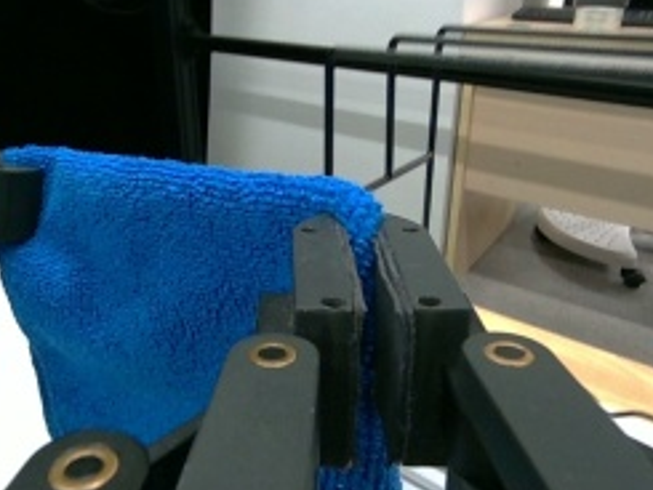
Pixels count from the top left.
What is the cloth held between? The gripper's two jaws
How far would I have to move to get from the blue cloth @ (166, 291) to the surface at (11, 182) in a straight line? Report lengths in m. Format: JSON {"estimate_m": 0.06}
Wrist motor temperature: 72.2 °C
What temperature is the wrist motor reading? The wrist motor is at 72.2 °C.
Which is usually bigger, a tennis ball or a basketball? A basketball
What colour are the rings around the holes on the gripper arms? Brass or gold
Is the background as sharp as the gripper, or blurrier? Somewhat blurrier
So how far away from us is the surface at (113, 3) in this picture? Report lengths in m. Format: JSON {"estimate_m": 1.50}
